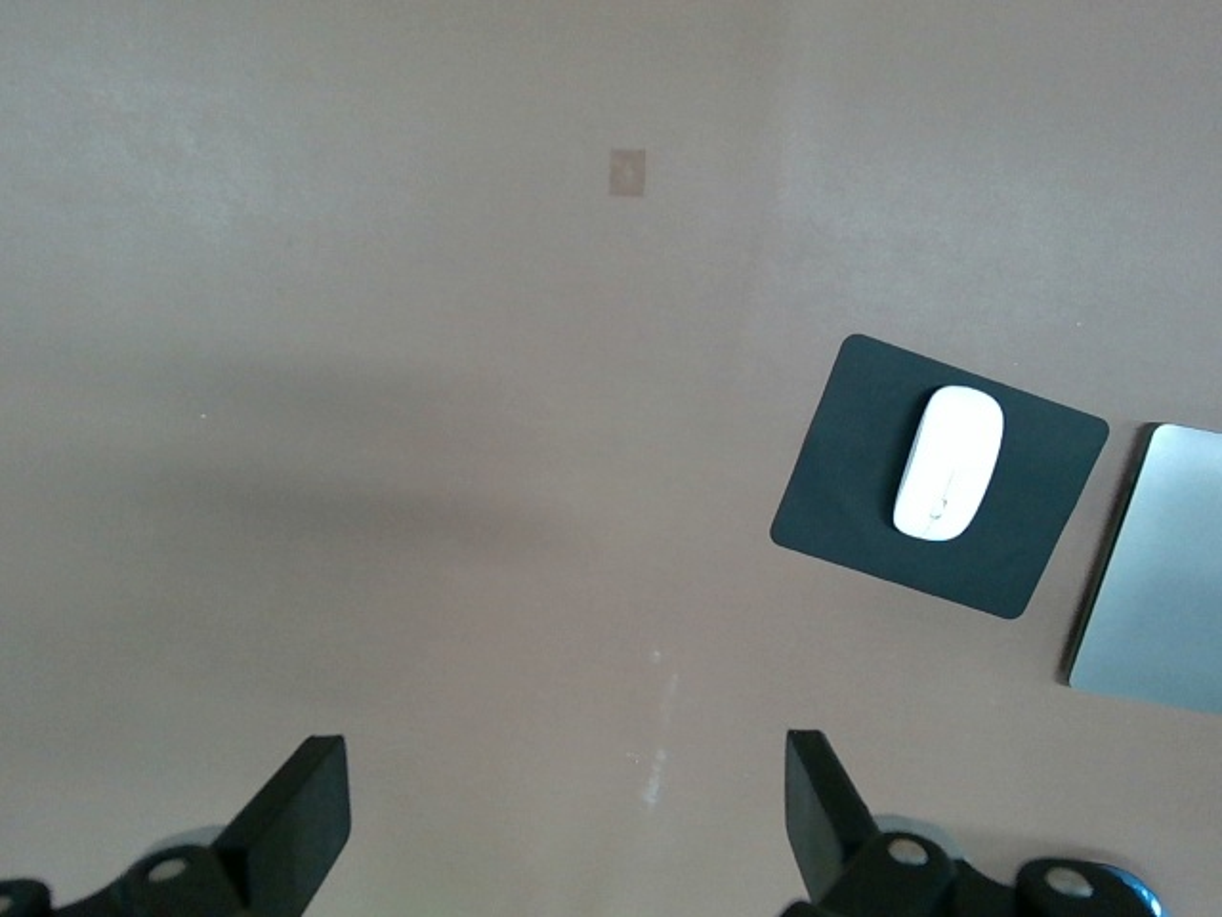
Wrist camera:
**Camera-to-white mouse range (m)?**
0.515m

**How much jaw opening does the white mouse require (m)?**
0.060m

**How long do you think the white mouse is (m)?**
0.110m

